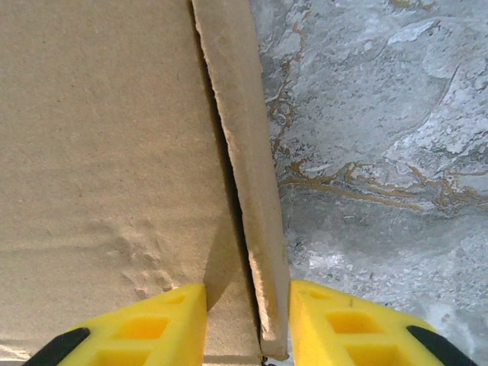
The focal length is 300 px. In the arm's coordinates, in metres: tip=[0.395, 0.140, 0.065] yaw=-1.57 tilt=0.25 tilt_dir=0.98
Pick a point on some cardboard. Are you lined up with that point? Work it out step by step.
Cardboard: pixel (123, 210)
Where the gripper would land: (248, 295)
Error right in the picture ≈ -0.044 m
Error up in the picture ≈ 0.024 m
Picture right, in the arm's axes = (cos(yaw), sin(yaw)) = (cos(-1.57), sin(-1.57)) = (0.001, -1.000)
Picture up, in the arm's axes = (-sin(yaw), cos(yaw)) = (1.000, 0.001)
Move = error right * picture right + error up * picture up = -0.044 * (0.001, -1.000) + 0.024 * (1.000, 0.001) = (0.024, 0.044) m
New position = tip + move = (0.395, 0.140) + (0.024, 0.044) = (0.419, 0.184) m
Distance to move = sqrt(0.024^2 + 0.044^2) = 0.050 m
Lined up (within 0.02 m)? 0.050 >= 0.02, so no
